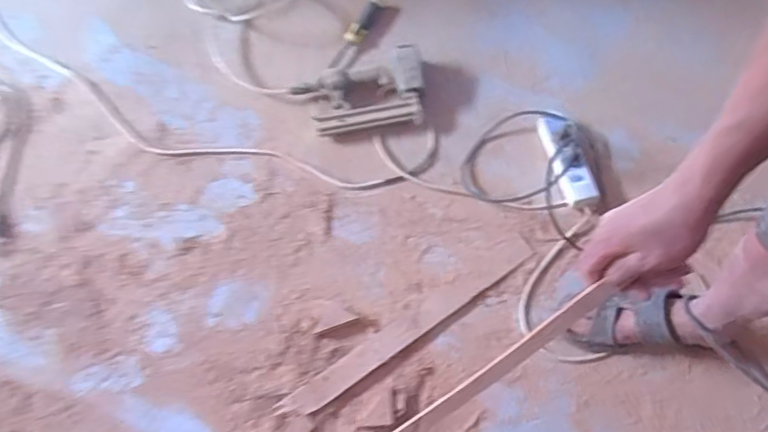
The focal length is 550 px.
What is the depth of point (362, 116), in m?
1.102
